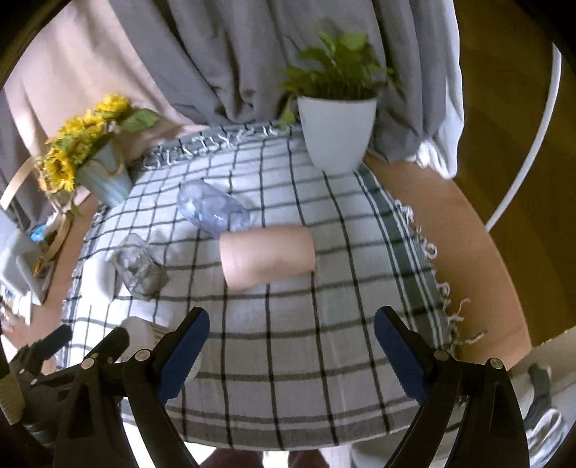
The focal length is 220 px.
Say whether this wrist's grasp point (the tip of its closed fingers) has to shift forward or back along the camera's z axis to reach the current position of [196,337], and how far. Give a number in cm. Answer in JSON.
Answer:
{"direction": "back", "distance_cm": 3.6}

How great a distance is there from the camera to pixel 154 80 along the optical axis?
1.204 feet

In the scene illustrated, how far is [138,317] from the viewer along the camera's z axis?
0.571 ft

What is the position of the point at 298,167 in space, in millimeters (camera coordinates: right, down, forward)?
(15, -159, 421)

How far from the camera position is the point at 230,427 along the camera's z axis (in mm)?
183

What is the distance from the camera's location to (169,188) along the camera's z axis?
17.06 inches

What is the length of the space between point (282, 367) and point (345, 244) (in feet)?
0.608

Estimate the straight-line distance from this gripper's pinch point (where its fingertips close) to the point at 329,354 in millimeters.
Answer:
137

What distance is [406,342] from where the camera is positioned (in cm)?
7.5

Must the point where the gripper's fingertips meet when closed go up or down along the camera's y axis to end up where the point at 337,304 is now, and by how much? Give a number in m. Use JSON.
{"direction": "down", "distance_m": 0.033}

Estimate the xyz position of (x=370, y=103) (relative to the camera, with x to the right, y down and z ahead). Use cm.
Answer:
(12.5, -22.7, 28.0)

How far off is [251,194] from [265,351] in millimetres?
267

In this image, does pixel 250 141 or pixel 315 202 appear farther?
pixel 250 141

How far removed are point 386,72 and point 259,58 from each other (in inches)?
9.58

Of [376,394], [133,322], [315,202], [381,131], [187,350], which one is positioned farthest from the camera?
[381,131]

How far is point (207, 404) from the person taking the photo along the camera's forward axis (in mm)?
200

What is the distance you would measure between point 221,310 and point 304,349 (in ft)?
0.384

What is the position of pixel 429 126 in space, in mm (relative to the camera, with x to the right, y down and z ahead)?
(277, -242, 333)

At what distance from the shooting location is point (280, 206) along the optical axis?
36.4cm

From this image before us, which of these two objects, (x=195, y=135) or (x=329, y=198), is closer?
(x=329, y=198)

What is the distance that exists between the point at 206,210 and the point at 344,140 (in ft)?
0.807

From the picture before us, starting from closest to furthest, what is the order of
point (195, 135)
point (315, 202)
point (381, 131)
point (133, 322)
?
point (133, 322), point (315, 202), point (381, 131), point (195, 135)

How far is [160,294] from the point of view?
0.288m

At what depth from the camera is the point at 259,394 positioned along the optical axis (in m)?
0.208

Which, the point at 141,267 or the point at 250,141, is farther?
the point at 250,141

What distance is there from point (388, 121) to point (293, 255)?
359 millimetres

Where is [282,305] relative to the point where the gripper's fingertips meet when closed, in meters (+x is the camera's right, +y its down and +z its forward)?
(-0.012, 0.035, 0.139)
